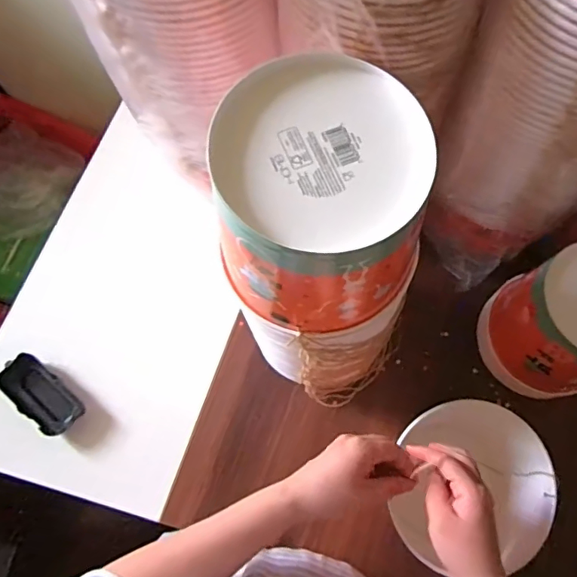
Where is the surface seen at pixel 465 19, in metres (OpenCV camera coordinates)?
(0.135, -0.204, 0.370)

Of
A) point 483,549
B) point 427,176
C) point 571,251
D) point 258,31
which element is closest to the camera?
point 427,176

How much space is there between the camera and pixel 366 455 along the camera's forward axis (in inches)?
16.85

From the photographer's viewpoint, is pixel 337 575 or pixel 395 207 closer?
pixel 395 207

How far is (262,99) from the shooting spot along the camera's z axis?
0.310 metres

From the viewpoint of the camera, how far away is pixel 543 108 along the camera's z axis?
0.380 meters

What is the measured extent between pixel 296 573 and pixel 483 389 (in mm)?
336

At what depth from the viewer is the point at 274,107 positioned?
31.0 centimetres

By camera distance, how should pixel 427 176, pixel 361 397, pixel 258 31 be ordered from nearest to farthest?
1. pixel 427 176
2. pixel 258 31
3. pixel 361 397

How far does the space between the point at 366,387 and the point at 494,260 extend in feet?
0.765

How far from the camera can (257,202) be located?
0.946 ft

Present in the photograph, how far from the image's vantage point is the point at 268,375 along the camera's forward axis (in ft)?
2.162

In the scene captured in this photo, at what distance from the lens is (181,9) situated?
1.322 ft

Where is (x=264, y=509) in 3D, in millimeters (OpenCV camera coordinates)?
(-18, 182, 418)

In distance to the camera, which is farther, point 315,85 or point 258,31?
point 258,31

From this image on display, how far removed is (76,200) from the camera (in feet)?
2.549

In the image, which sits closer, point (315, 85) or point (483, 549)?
point (315, 85)

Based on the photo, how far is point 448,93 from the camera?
44.1cm

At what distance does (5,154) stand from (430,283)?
0.917 m

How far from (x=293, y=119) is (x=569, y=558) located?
23.98 inches

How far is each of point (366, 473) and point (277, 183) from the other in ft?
0.882

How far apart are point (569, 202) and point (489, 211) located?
0.080 metres

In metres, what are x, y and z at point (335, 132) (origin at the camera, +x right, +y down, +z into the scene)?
(0.029, -0.094, 0.304)
